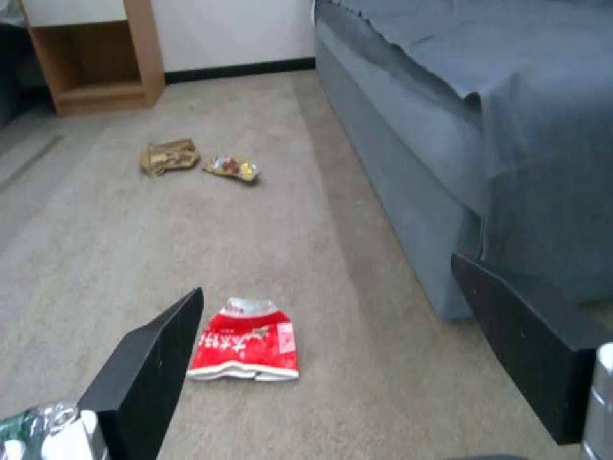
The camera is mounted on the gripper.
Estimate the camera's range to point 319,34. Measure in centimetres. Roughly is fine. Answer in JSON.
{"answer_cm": 124}
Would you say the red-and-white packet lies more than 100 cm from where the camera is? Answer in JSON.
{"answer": false}
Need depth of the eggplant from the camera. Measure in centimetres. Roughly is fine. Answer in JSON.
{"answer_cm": null}
